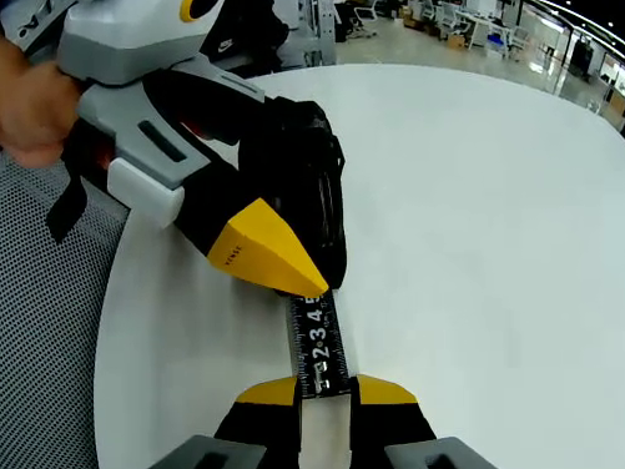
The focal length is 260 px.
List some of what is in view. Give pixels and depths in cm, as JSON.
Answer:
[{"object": "blade", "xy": [314, 339], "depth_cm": 11.3}]

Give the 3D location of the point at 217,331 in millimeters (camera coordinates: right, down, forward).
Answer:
(-57, 56, 142)

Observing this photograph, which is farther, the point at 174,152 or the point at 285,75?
the point at 285,75

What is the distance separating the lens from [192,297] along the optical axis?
0.156m

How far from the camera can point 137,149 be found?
0.082 metres

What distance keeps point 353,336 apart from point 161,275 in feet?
0.456

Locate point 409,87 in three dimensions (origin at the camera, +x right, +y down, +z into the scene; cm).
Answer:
(13.0, -20.4, 30.5)

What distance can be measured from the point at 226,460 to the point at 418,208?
0.586 feet

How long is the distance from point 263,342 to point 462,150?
22.9 centimetres

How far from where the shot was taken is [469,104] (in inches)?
10.59

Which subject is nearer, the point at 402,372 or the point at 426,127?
the point at 402,372

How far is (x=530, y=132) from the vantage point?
230mm

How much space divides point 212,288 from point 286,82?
34.5cm

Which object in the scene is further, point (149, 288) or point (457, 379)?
point (149, 288)

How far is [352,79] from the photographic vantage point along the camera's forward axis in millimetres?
344

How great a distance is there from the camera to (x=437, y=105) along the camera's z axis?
265 millimetres

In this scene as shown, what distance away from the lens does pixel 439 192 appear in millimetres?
182

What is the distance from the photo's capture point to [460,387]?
107mm
